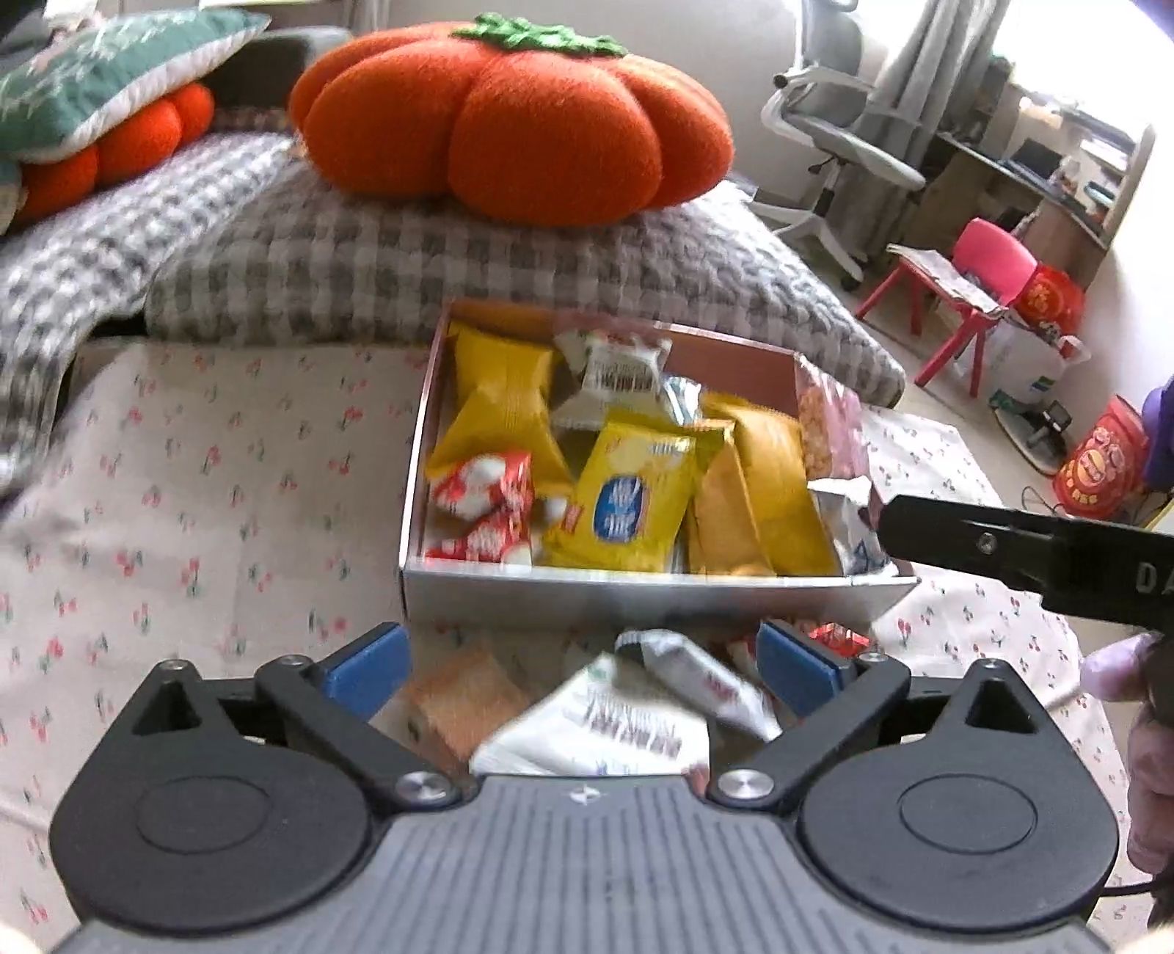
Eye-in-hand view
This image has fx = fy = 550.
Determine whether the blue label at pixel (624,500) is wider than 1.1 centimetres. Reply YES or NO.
YES
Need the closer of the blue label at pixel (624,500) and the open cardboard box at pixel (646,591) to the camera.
open cardboard box
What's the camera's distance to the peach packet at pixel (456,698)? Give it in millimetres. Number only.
189
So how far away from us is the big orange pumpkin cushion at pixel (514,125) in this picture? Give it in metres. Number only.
0.268
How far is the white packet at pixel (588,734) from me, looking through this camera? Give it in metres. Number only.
0.168
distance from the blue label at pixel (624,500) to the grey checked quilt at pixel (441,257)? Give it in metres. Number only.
0.213
